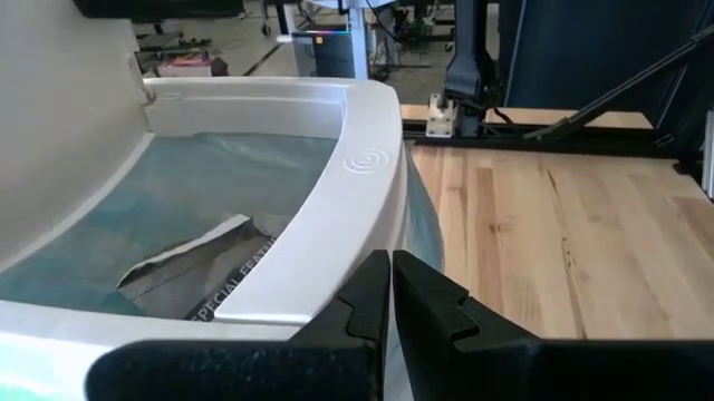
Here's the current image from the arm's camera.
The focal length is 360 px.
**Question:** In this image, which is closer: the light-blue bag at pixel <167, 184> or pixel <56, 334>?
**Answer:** pixel <56, 334>

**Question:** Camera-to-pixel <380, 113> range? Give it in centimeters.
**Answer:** 18

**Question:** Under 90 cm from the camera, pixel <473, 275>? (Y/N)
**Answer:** Y.

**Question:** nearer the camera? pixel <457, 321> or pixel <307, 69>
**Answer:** pixel <457, 321>

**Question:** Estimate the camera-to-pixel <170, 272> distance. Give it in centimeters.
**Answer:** 23

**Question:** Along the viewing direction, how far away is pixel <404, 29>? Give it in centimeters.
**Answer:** 309

